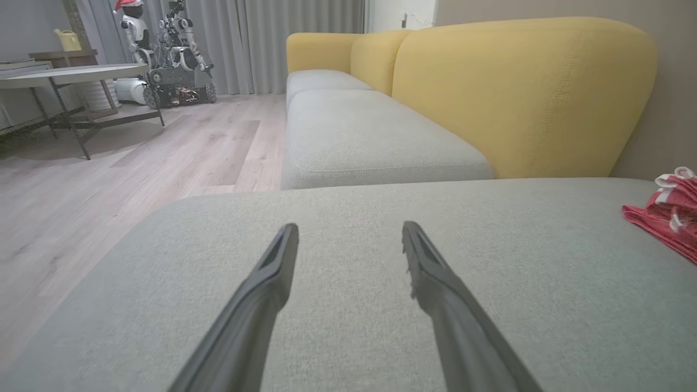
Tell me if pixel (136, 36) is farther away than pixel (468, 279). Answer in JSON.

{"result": true}

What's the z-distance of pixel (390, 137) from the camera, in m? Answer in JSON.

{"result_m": 0.747}

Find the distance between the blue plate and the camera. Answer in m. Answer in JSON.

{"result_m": null}

